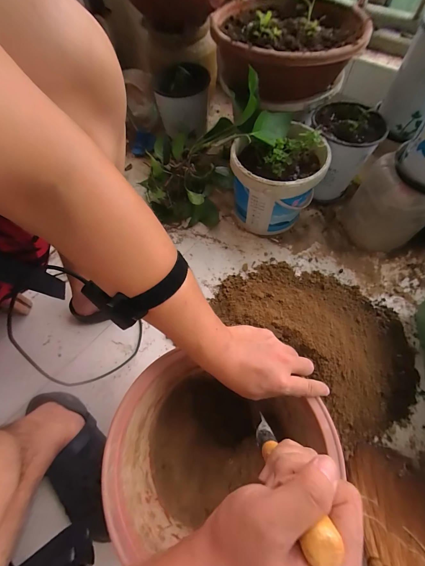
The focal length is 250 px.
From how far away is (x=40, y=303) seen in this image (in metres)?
0.59

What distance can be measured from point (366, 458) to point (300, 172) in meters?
0.57

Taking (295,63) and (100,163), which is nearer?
(100,163)

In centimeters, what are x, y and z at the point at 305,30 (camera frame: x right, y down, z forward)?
(20.4, -55.2, 56.1)

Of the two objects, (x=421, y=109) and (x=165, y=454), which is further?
(x=421, y=109)

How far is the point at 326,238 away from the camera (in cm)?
64.9

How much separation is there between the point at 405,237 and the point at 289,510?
2.096ft

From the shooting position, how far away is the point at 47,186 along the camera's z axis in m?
0.17

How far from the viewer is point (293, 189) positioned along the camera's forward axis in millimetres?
504

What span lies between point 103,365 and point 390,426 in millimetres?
560

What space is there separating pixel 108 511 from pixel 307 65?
765mm

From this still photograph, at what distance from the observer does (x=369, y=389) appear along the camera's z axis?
1.460 ft

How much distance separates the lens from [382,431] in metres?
0.45

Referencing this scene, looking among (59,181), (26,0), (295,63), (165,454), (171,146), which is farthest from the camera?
(171,146)

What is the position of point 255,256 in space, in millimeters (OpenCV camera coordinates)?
(107, -65, 631)

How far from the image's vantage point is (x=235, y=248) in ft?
2.12

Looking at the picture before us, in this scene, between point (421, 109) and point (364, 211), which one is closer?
point (421, 109)

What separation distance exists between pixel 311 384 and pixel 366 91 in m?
0.86

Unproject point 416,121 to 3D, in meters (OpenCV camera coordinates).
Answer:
(0.423, -0.334, 0.533)

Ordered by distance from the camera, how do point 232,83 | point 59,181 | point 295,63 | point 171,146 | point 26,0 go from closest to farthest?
point 59,181
point 26,0
point 295,63
point 232,83
point 171,146

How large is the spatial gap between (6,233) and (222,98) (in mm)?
885

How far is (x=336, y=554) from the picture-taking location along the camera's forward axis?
0.447ft

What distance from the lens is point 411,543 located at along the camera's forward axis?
332mm
